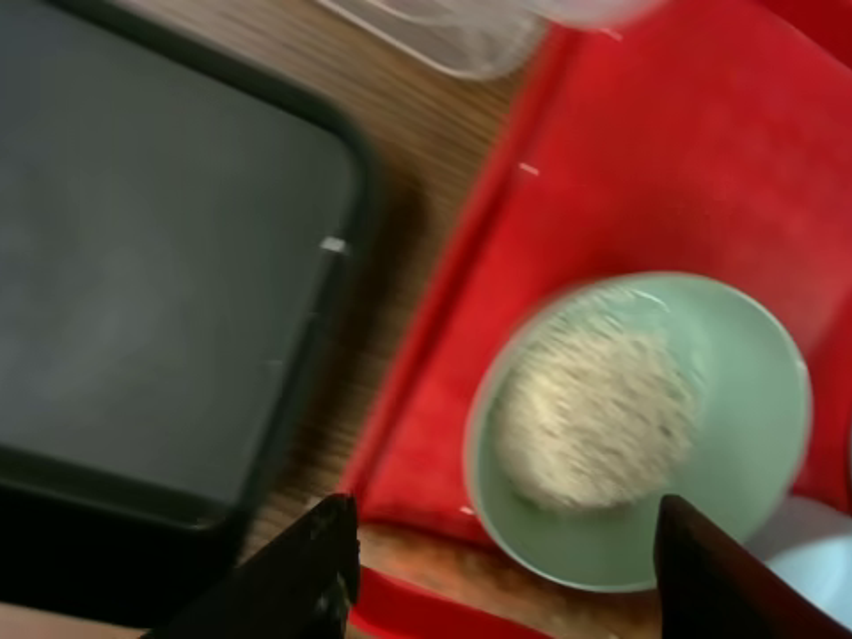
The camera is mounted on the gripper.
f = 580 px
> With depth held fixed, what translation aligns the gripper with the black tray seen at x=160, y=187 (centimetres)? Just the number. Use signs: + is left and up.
11.5, 2.9
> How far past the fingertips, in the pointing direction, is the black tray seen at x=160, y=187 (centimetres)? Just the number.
11.7
